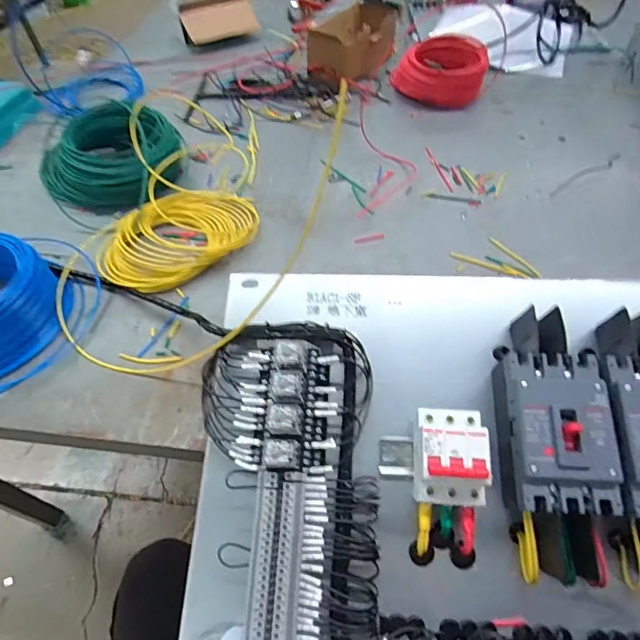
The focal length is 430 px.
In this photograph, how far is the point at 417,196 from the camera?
69.1 cm

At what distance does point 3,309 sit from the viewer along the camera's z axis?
20.62 inches

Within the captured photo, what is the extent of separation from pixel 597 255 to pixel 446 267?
211 mm

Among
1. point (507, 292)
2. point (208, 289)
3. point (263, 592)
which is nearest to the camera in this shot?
point (263, 592)

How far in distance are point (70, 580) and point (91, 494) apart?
0.178m

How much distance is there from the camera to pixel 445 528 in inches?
14.96

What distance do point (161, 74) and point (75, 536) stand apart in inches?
41.76

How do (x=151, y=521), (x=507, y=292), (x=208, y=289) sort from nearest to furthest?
(x=507, y=292) → (x=208, y=289) → (x=151, y=521)

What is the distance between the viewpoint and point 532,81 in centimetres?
92.4

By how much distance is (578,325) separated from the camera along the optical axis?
44.0cm

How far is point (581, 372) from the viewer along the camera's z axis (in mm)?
381

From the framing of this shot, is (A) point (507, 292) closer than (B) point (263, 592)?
No

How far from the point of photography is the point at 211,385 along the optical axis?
0.439 m

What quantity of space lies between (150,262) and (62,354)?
15.9 cm

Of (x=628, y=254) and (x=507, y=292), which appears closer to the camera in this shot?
(x=507, y=292)

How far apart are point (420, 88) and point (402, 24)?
0.497 metres

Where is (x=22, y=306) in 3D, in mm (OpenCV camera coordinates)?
(-364, -16, 531)

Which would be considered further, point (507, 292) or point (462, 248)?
point (462, 248)

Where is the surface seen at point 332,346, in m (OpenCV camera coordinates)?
(0.013, 0.028, 0.459)

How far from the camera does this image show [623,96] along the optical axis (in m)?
0.846

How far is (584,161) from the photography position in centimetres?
70.6

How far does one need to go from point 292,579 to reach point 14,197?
2.381 feet

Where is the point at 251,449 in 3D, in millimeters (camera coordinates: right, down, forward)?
(-66, 123, 413)
